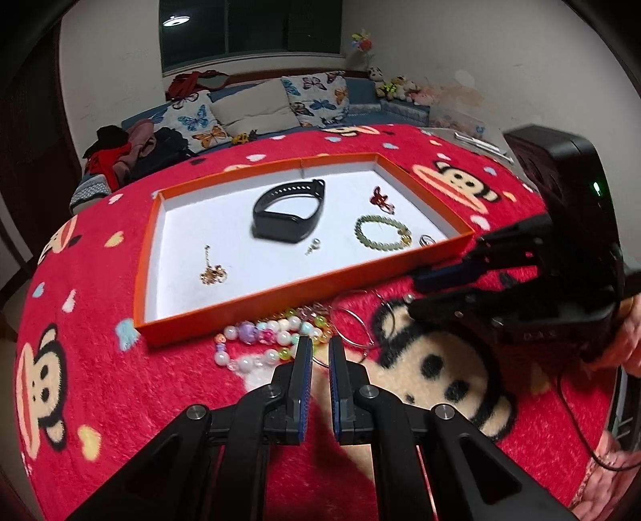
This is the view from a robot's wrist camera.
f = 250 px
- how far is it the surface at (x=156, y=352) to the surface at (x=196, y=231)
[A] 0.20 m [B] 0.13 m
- [B] 0.13 m
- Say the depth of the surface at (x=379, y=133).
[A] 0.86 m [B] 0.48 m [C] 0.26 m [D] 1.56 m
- [B] 0.48 m
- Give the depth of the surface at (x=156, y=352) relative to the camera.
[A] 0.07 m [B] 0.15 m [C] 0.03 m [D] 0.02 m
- [B] 0.15 m
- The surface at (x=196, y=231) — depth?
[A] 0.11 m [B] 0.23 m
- [B] 0.23 m
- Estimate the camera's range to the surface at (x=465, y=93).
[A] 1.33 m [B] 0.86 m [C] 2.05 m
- [A] 1.33 m
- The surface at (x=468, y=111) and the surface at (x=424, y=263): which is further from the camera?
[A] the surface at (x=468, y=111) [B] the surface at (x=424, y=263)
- [A] the surface at (x=468, y=111)
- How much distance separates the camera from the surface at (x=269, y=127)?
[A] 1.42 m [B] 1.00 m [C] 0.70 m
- [A] 1.42 m
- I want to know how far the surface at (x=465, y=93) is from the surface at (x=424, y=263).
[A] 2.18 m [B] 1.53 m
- [A] 2.18 m
